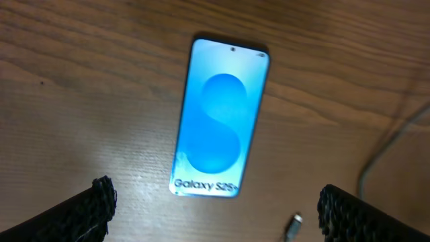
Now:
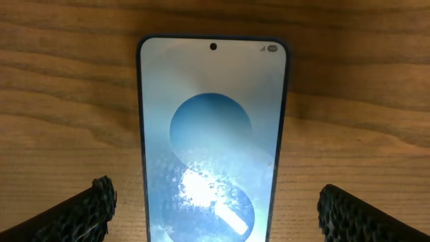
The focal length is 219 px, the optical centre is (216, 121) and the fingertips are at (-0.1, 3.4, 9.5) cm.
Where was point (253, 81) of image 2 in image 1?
[250, 71]
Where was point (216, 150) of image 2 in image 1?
[223, 106]
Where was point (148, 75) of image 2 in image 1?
[195, 59]
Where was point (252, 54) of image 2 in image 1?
[251, 56]
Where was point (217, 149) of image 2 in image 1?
[224, 106]
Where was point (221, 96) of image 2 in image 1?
[233, 76]
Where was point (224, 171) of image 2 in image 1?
[226, 118]
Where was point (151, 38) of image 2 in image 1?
[200, 39]
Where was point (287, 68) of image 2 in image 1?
[267, 67]
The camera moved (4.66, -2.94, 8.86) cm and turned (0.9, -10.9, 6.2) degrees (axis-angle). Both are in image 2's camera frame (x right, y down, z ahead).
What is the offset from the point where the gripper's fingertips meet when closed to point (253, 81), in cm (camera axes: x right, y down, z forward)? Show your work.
In image 1: (250, 71)
Lens distortion: small
Corrected for the turn = (250, 71) rotated by (-0.9, 10.9, -6.2) degrees = (288, 67)
Shift in x = 288 - 253 = 35 px
Pixels from centre = 288 - 216 = 72 px
Depth = (focal length × move right - pixels from centre × move ahead) / shift = (219 × 4.66 - 72 × 8.86) / 35 = (1020.54 - 637.92) / 35 = 382.62 / 35 = 10.9 cm
Right of the camera = (x - centre x) × depth / focal length = (253 - 216) × 10.9 / 219 = 1.8 cm
Down from the camera = (y - centre y) × depth / focal length = (81 - 121) × 10.9 / 219 = -2.0 cm
From the fingertips = (right, down, depth) - fingertips = (1.8, -2.0, 10.9) - (-0.1, 3.4, 9.5) = (1.9, -5.4, 1.4) cm
Would the fingertips close on that exact spot? no
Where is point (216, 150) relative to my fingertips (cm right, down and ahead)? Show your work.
In image 1: (223, 106)
Lens distortion: small
Corrected for the turn = (223, 106) rotated by (-0.9, 10.9, -6.2) degrees = (264, 106)
Shift in x = 264 - 216 = 48 px
Pixels from centre = 264 - 216 = 48 px
Depth = (focal length × move right - pixels from centre × move ahead) / shift = (219 × 4.66 - 48 × 8.86) / 48 = (1020.54 - 425.28) / 48 = 595.26 / 48 = 12.4 cm
Right of the camera = (x - centre x) × depth / focal length = (216 - 216) × 12.4 / 219 = 0.0 cm
Down from the camera = (y - centre y) × depth / focal length = (150 - 121) × 12.4 / 219 = 1.6 cm
From the fingertips = (right, down, depth) - fingertips = (0.0, 1.6, 12.4) - (-0.1, 3.4, 9.5) = (0.1, -1.8, 2.9) cm
Would the fingertips close on that exact spot? no
